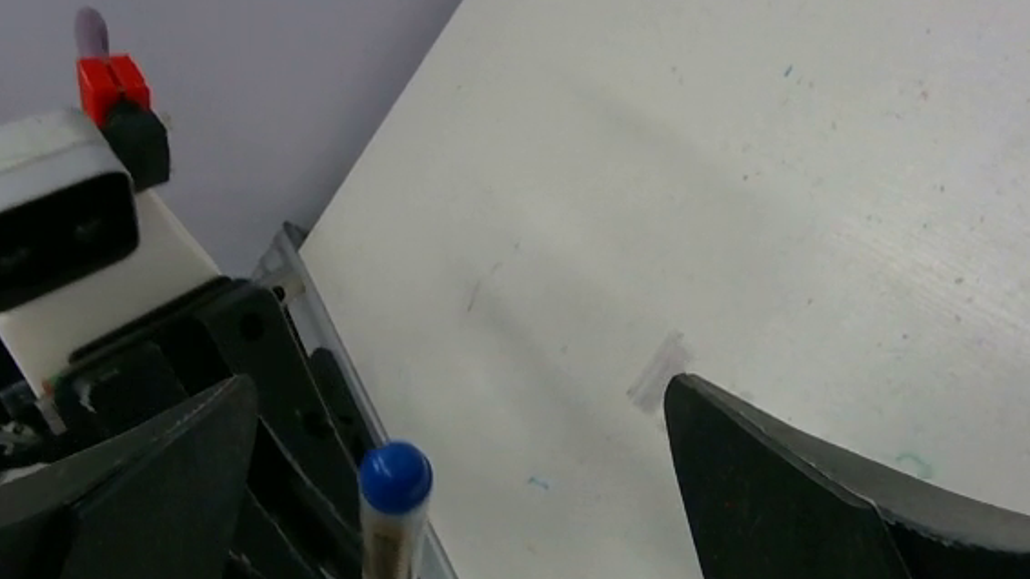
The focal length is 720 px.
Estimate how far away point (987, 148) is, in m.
0.305
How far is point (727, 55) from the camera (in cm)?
42.4
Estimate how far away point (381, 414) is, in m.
0.548
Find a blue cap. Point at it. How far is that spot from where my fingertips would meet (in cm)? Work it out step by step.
Where the fingertips would meet: pixel (459, 358), depth ≈ 14.9 cm
Blue cap: pixel (397, 477), depth ≈ 12.1 cm
Forward = object depth - fingertip depth = 12.1 - 14.9 = -2.8 cm
Right of the fingertips ≈ -1.0 cm
Down from the fingertips ≈ 1.7 cm
Total distance = √(forward² + right² + down²) = √((-2.8)² + (-1.0)² + 1.7²) = 3.4 cm
